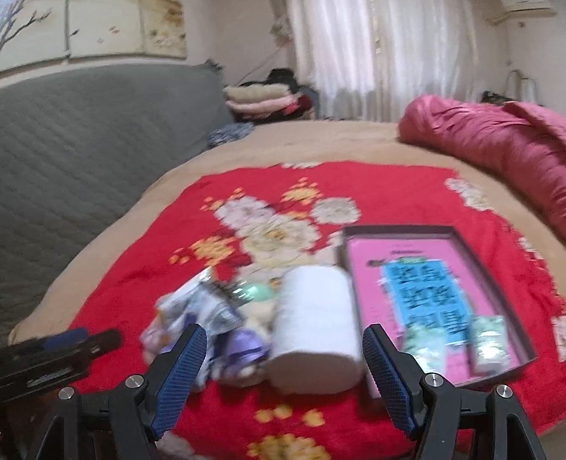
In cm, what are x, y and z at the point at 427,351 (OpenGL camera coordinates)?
(15.0, -12.2, -21.8)

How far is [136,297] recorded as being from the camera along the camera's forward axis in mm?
380

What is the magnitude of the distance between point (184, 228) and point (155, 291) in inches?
7.97

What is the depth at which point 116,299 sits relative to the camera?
37.8 centimetres

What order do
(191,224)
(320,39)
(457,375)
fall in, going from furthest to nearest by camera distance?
(320,39) → (191,224) → (457,375)

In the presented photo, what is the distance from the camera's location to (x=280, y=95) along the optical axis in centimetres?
185.0

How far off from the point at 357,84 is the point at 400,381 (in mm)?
3011

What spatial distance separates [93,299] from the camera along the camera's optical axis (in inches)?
14.75

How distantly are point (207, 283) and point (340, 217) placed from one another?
347 mm

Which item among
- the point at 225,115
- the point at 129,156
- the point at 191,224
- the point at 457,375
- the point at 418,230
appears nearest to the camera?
the point at 457,375

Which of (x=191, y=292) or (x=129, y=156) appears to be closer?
(x=191, y=292)

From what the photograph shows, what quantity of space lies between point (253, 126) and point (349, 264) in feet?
5.70

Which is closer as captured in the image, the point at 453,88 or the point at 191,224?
the point at 191,224

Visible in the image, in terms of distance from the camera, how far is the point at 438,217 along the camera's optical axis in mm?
511

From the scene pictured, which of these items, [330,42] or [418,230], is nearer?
[418,230]

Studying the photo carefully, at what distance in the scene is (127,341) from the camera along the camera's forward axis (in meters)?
0.30

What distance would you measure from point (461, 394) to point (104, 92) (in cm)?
112.0

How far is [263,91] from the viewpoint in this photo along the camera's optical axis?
6.014ft

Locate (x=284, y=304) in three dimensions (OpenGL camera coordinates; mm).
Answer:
(2, -76, -261)

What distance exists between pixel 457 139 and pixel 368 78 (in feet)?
6.57

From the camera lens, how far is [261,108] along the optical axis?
6.112ft

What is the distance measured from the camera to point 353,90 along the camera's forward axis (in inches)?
98.83

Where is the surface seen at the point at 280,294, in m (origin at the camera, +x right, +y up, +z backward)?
(-0.003, -0.072, -0.287)
